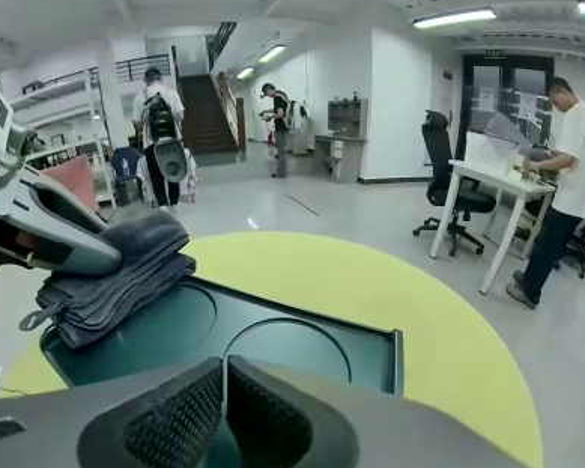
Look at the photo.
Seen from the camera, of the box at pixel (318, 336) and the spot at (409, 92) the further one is the spot at (409, 92).
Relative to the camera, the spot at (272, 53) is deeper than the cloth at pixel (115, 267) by 4.26 m.
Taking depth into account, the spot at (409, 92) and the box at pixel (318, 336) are 4.66 m apart.
